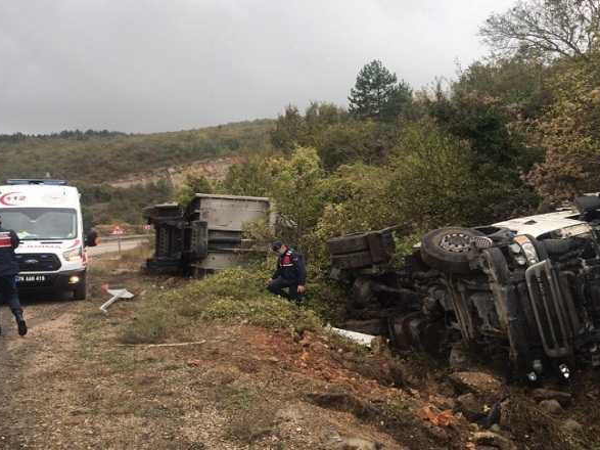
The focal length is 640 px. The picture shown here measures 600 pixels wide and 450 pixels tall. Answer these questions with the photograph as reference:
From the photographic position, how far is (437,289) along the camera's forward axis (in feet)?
28.2

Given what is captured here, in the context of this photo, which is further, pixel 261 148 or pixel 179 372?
pixel 261 148

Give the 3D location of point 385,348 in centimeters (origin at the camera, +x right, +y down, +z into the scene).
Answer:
(118, 169, 881)

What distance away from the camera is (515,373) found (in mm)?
7318

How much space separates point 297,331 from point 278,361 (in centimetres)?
160

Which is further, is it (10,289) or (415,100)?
(415,100)

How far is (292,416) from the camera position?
5.24m

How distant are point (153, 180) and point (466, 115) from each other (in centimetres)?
5529

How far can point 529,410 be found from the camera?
21.1ft

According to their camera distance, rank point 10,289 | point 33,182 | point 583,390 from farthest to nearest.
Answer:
point 33,182 → point 10,289 → point 583,390

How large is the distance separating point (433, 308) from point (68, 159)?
224ft

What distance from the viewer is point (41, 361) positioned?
765 centimetres

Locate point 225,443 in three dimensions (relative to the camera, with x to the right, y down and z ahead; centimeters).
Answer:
(-56, 164, 483)

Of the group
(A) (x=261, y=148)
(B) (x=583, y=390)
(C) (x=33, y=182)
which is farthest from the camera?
(A) (x=261, y=148)

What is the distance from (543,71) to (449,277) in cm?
1241

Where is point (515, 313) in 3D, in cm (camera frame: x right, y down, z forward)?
(238, 98, 707)

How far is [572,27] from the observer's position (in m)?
18.8

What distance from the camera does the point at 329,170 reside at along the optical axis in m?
27.4

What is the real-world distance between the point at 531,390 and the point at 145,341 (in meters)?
4.80

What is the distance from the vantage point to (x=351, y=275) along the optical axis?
1095 centimetres

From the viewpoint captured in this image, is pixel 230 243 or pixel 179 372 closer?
pixel 179 372

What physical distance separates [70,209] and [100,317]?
3.72 m

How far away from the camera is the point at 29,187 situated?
548 inches
